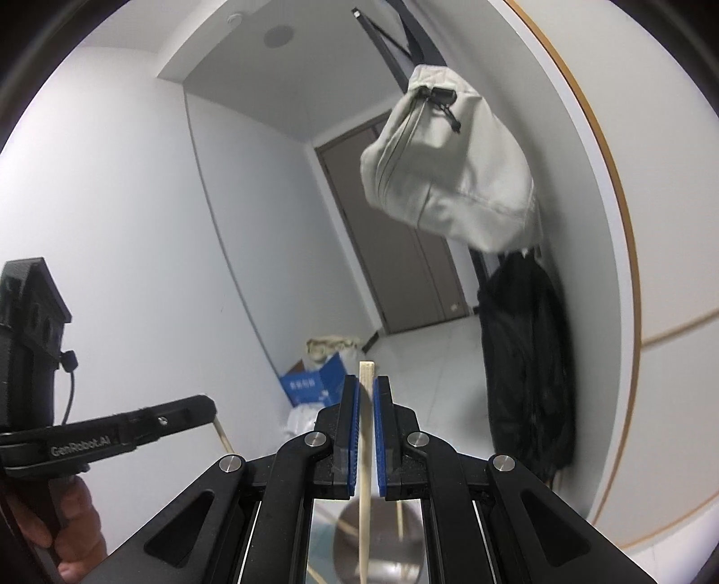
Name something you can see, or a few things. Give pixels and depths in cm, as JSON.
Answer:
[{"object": "round metal container", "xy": [382, 544], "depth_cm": 21.5}]

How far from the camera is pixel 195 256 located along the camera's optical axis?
115.7cm

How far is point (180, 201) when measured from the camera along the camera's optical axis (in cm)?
110.0

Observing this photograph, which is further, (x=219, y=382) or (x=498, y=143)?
(x=219, y=382)

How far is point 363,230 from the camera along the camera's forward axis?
99.55 inches

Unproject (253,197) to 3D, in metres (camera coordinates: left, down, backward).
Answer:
(0.757, -0.763, -1.624)

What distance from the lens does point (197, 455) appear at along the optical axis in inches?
35.32

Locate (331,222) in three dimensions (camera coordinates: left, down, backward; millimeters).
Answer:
(339, -842, -2505)

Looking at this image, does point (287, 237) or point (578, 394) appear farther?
point (287, 237)

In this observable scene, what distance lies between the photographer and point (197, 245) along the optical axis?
117.5 centimetres

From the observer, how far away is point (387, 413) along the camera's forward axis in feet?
0.302

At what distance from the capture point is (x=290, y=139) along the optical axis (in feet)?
7.187

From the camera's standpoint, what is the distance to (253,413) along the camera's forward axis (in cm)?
124.5

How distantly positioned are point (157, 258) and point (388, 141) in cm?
119.0

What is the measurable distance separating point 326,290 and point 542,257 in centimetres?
188.1

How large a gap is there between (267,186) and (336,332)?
122.7 cm

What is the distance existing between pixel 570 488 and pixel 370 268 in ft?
8.000

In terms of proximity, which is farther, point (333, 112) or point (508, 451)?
point (333, 112)
